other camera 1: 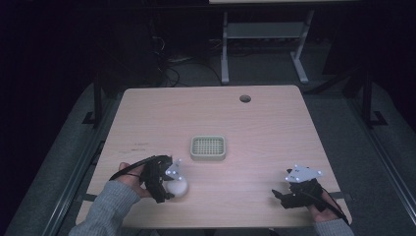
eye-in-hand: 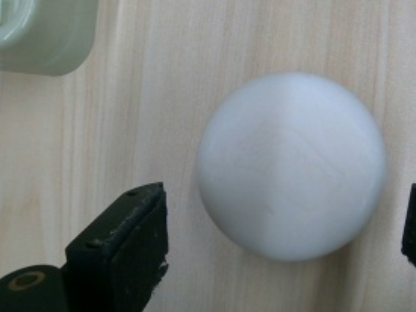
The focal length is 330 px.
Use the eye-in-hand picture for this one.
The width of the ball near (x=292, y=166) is 6.2 cm.
